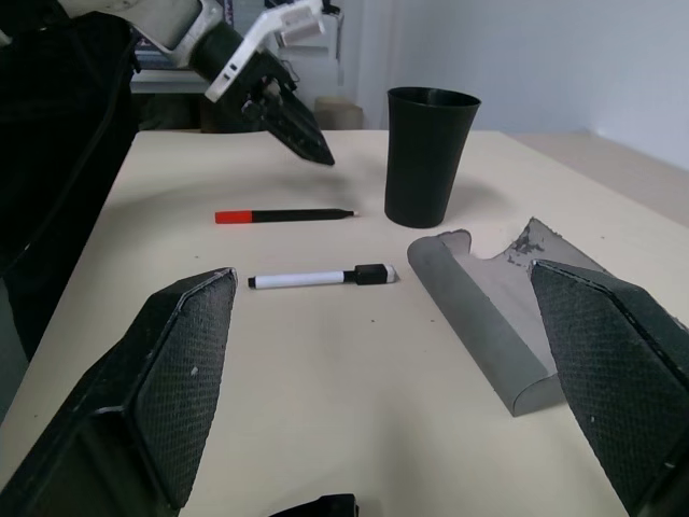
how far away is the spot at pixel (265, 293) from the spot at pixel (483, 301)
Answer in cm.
about 15.0 centimeters
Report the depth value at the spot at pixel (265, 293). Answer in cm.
about 30.9 centimeters
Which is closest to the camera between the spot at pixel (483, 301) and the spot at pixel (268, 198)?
the spot at pixel (483, 301)
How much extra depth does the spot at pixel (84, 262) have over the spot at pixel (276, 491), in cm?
about 14.7 centimeters
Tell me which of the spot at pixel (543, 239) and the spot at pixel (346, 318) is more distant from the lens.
the spot at pixel (543, 239)
